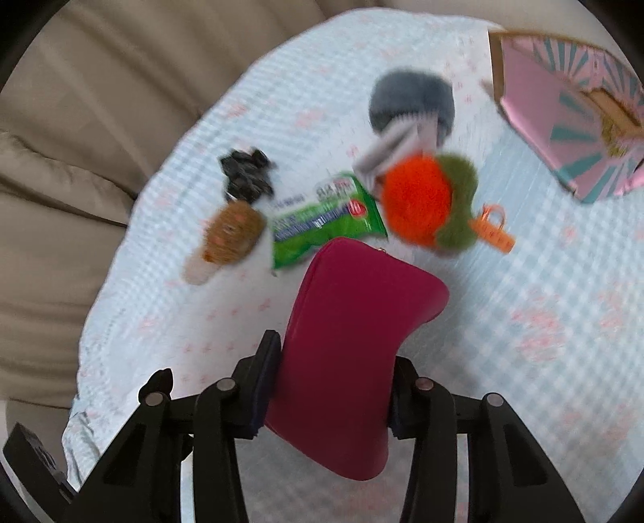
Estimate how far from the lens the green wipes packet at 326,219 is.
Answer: 0.210m
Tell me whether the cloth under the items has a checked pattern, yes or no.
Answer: Yes, it is checked.
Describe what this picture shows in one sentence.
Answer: A black gripper holds a smooth, rounded item above a pale checked cloth scattered with fuzzy objects, a plastic packet and a pink patterned item.
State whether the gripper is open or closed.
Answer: The gripper is partly open, with its jaws closed around an object.
